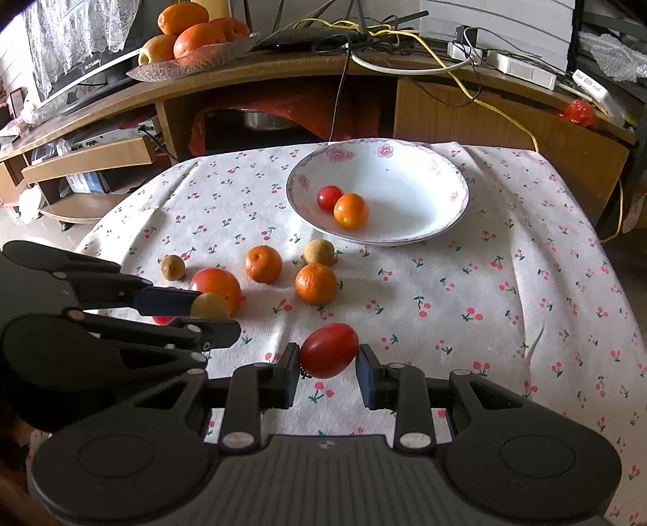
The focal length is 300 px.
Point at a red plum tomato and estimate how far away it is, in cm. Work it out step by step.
Pixel: (328, 350)
Endpoints: (306, 372), (351, 327)
Span in the image = sqrt((351 - 306)^2 + (372 - 327)^2) = 64 px
Real span ≈ 2.9 cm
Distance = focal length * real span / span in the image = 300 * 2.9 / 64 = 13.6 cm
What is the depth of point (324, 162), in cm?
32.2
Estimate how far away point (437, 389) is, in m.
0.085
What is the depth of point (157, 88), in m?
0.351
